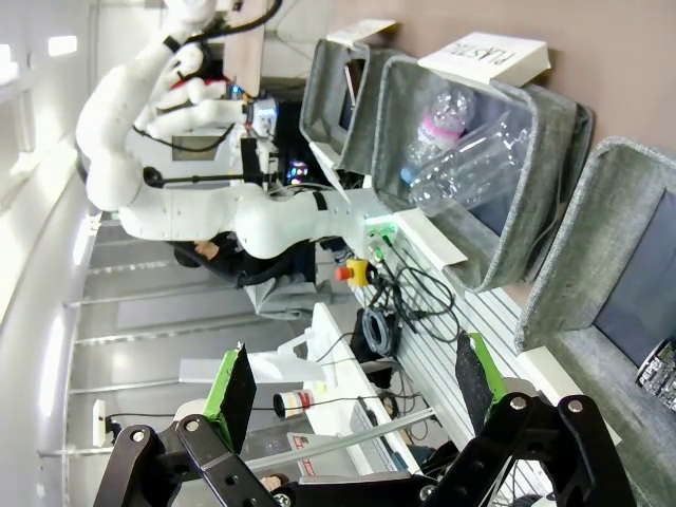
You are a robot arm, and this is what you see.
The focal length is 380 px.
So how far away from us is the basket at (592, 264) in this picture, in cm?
31.8
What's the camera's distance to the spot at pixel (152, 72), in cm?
68.1
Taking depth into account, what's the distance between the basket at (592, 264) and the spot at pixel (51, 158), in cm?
392.3
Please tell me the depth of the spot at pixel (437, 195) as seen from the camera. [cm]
52.4
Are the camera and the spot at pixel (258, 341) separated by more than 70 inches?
yes
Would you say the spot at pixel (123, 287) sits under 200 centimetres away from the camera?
no
